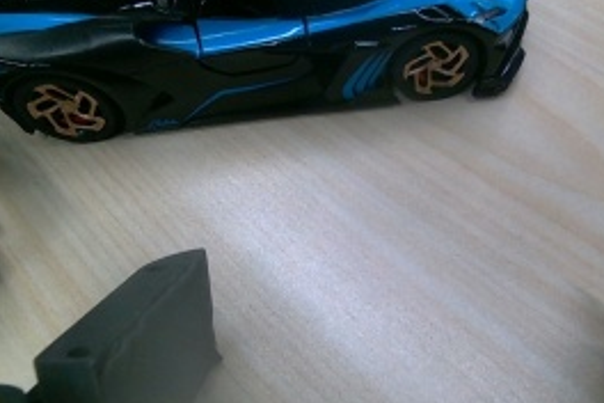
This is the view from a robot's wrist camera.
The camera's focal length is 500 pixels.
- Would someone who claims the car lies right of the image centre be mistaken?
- Yes.
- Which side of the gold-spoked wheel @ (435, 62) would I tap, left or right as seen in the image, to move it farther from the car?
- Left.
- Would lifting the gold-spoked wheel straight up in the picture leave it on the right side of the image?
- Yes.
